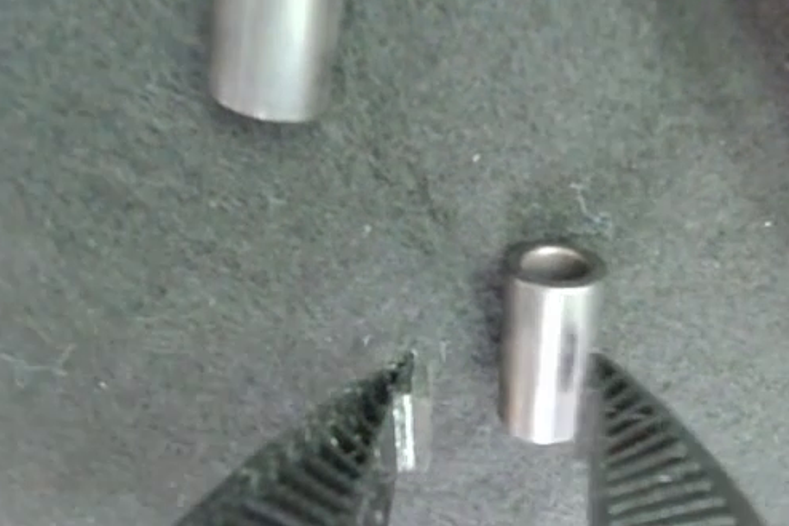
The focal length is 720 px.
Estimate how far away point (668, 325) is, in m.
0.147
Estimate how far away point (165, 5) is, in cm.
12.7
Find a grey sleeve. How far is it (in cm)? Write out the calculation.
Pixel: (553, 342)
Endpoints: (545, 445), (556, 244)
Span in the image = sqrt((556 - 545)**2 + (445 - 244)**2) = 201 px
Real span ~ 4.0 cm
Distance from the camera = focal length * real span / span in the image = 720 * 4.0 / 201 = 14.3 cm
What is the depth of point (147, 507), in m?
0.179
